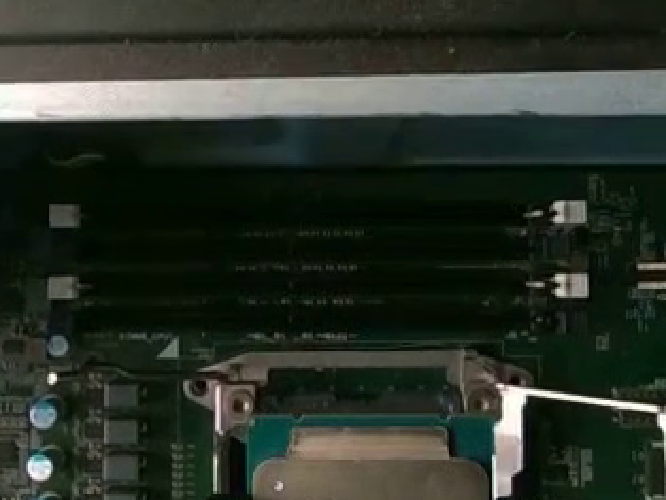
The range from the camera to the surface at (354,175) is 25.3 cm.
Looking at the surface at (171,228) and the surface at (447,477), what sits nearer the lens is the surface at (447,477).
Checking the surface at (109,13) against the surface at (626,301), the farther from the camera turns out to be the surface at (626,301).
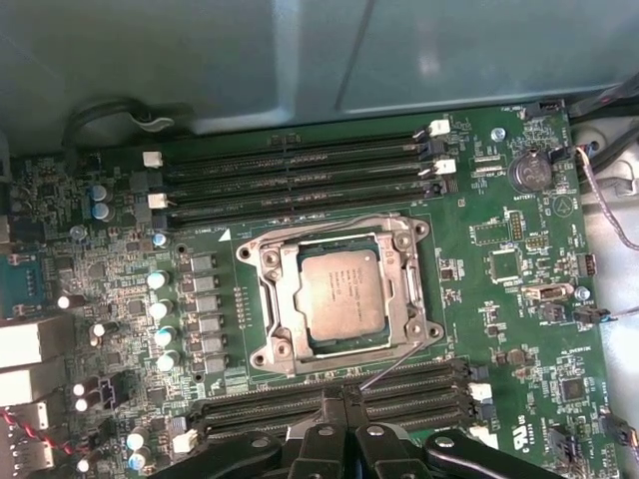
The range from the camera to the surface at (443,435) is 10.6 cm.
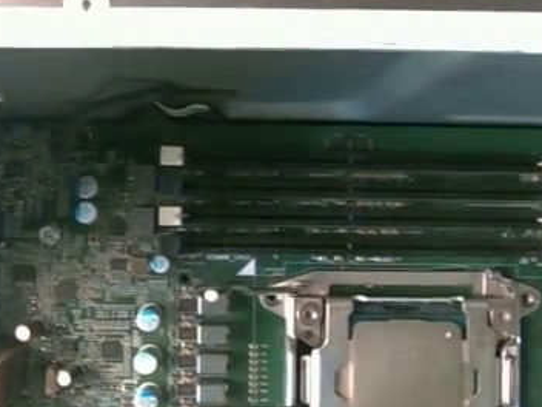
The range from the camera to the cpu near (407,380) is 21.9 cm.
